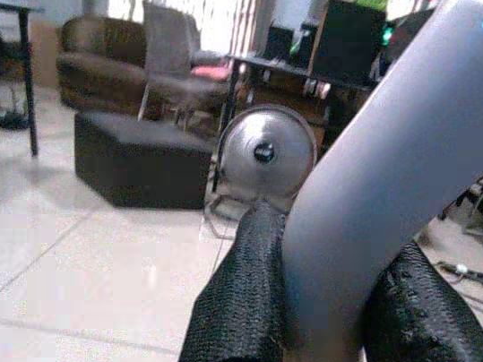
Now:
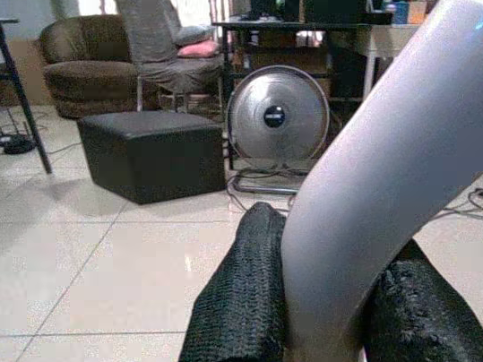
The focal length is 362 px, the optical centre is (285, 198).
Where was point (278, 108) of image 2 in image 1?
[269, 146]
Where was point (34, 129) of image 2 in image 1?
[31, 110]
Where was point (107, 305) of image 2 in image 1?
[56, 299]
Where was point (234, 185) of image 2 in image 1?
[211, 209]
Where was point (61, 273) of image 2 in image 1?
[18, 257]
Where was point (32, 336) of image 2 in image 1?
out of view
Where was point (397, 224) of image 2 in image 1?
on the gripper
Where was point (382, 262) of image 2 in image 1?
on the gripper
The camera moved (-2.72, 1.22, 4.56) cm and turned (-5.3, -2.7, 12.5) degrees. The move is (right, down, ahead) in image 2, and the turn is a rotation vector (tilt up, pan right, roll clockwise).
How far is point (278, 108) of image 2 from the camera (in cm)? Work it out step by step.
Same point in image 1: (269, 146)
Lens distortion: small
Without the rotation = (269, 146) rotated by (5.3, 2.7, -12.5) degrees = (271, 115)
Shift in x = 271 − 278 = -7 px, too small to triangulate
Depth ≈ 138.5 cm
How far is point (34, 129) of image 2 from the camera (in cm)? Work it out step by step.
Same point in image 1: (31, 110)
Lens distortion: small
Without the rotation = (31, 110) rotated by (5.3, 2.7, -12.5) degrees = (35, 133)
Shift in y = 133 − 129 = 4 px, too small to triangulate
Depth ≈ 147.4 cm
